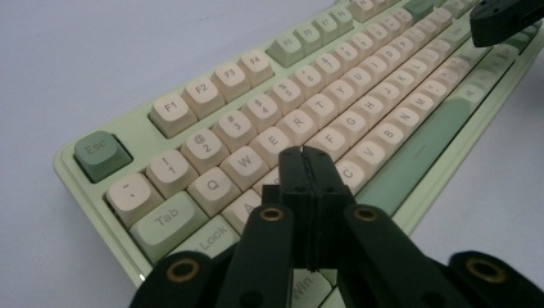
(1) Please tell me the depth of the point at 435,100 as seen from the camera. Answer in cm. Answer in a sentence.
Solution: In camera coordinates, the point at 435,100 has a depth of 17.3 centimetres.
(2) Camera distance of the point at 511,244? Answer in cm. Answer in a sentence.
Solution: The point at 511,244 appears at a camera distance of 15.3 centimetres.
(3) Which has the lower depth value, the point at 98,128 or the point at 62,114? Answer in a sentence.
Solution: In the depth comparison of the point at 98,128 and the point at 62,114, the closer one is the point at 98,128.
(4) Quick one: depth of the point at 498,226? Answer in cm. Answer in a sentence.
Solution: The z-distance from the camera to the point at 498,226 is 15.8 centimetres.
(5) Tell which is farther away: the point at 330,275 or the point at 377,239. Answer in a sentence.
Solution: Ranking the point at 330,275 and the point at 377,239 by depth, the farther comes out as the point at 330,275.
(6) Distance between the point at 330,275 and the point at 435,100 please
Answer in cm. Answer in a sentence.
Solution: Taking depth into account, the point at 330,275 and the point at 435,100 are 13.2 centimetres apart.
